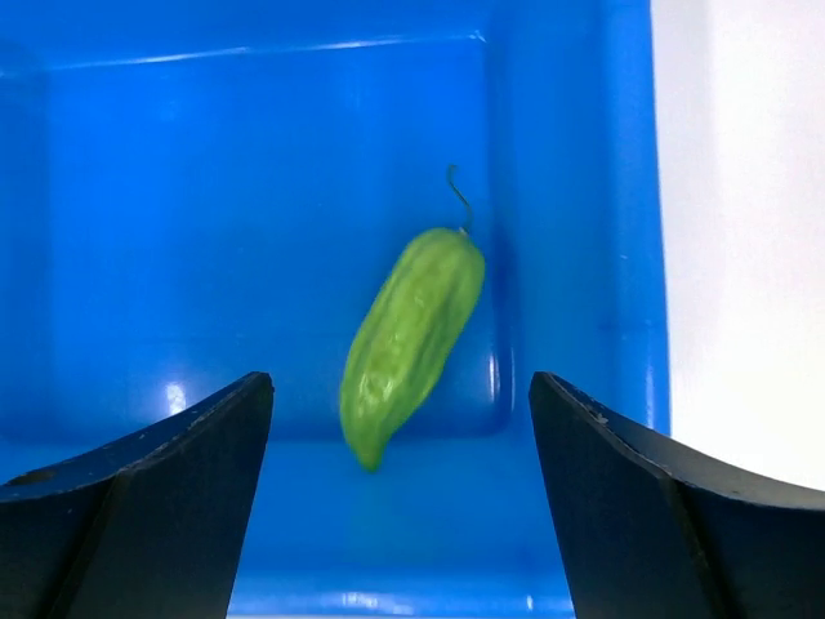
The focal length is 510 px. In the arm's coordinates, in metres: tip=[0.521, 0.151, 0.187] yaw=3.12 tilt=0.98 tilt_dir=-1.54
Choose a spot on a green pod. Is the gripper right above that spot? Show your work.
Green pod: at (422, 308)
Where the gripper would land: (421, 375)
Gap right in the image ≈ 0.001 m
Gap up in the image ≈ 0.033 m
Image right, in the arm's axes = (cos(yaw), sin(yaw)) = (cos(3.12), sin(3.12)) = (-1.000, 0.022)
Image up, in the arm's axes = (-sin(yaw), cos(yaw)) = (-0.022, -1.000)
Move = gap right * image right + gap up * image up = 0.001 * (-1.000, 0.022) + 0.033 * (-0.022, -1.000) = (-0.002, -0.033) m
Goal = tip + move = (0.521, 0.151) + (-0.002, -0.033) = (0.519, 0.118) m
Distance to move = sqrt((-0.002)^2 + (-0.033)^2) = 0.033 m
Lined up (within 0.02 m)? 0.033 >= 0.02, so no
